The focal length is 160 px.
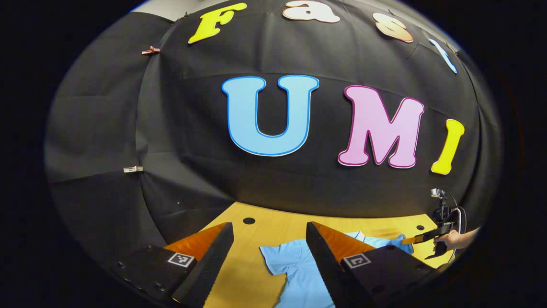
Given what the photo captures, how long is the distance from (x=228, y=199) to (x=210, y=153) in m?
0.275

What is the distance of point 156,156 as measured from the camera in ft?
1.965

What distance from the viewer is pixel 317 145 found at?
0.493 metres

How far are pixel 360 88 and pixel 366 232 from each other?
63.1 cm

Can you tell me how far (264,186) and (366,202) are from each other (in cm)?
45.1

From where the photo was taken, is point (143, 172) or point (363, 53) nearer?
point (363, 53)

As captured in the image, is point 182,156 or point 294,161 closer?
point 294,161

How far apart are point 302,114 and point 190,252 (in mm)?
476

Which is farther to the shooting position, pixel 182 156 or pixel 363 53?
pixel 182 156

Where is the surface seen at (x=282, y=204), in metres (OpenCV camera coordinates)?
(0.042, 0.254, 0.639)

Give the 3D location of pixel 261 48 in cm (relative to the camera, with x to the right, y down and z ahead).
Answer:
(-4.2, -43.1, 42.3)

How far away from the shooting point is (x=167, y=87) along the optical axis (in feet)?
1.814

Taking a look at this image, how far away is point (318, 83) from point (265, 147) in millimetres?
303

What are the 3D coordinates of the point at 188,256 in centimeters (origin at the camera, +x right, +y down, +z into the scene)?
(-5.5, 7.5, 6.6)

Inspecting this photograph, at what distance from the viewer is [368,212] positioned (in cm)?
56.0

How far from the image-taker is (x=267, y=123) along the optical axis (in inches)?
19.82

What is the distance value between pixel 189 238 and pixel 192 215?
71.5cm

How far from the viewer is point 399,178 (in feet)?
1.504

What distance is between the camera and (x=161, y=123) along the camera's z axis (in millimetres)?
604

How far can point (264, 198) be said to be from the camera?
64.3cm

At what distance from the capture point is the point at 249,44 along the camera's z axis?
1.397 feet
